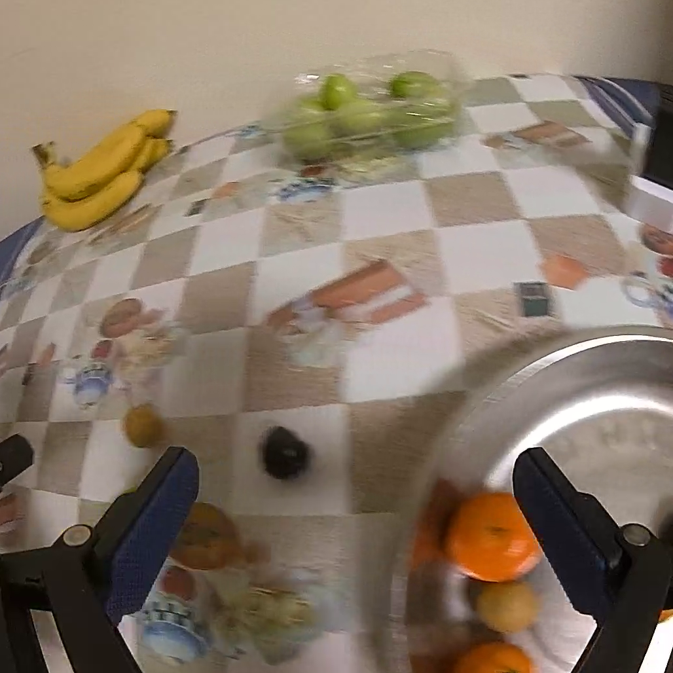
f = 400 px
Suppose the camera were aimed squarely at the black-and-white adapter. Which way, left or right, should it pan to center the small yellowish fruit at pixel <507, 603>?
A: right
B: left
B: left
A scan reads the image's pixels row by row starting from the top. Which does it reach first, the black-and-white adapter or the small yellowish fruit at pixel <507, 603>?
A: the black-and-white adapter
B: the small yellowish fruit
A: the black-and-white adapter
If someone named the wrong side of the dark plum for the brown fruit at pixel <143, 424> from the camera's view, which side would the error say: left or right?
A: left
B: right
B: right
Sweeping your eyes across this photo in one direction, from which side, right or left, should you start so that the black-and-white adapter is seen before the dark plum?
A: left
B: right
B: right
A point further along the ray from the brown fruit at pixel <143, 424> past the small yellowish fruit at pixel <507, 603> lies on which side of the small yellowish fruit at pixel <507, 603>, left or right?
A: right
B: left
A: right
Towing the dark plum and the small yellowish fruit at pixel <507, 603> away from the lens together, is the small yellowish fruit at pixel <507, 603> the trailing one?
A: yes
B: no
A: yes
